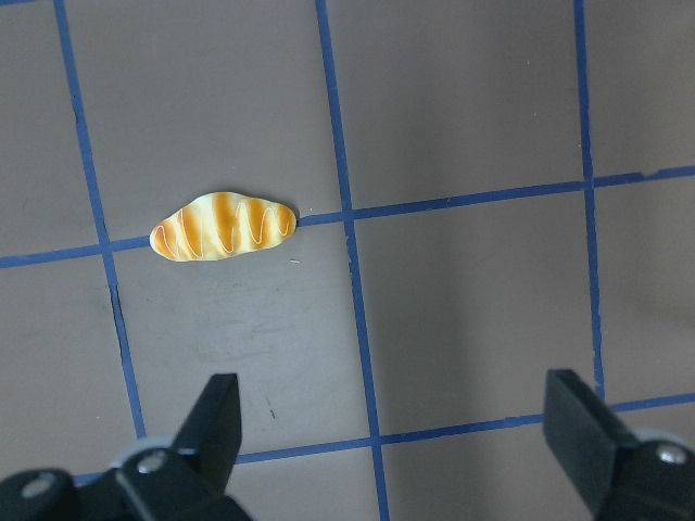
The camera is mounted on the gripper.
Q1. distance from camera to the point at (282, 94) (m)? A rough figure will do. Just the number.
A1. 0.48

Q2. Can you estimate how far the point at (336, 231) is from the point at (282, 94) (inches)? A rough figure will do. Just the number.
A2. 5

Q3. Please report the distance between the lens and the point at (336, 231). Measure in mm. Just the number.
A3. 502

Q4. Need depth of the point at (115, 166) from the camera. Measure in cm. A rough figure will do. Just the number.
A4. 49

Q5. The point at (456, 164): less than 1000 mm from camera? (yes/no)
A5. yes

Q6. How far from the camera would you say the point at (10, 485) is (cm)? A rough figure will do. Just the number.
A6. 9

